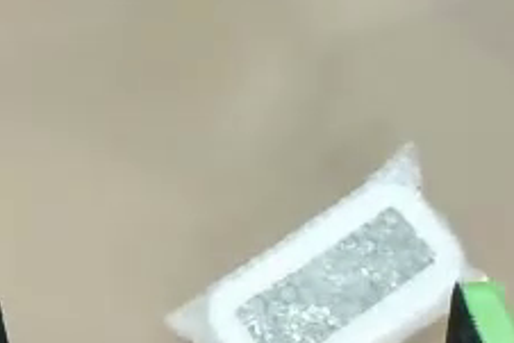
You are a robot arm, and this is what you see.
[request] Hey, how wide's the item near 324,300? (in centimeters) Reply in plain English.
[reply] Roughly 3.9 centimeters.
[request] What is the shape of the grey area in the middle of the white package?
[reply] The grey area is roughly rectangular.
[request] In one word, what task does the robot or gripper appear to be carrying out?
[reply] Grasping
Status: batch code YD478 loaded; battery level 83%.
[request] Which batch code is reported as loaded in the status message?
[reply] Batch code YD478
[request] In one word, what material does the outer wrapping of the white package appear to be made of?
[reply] Plastic
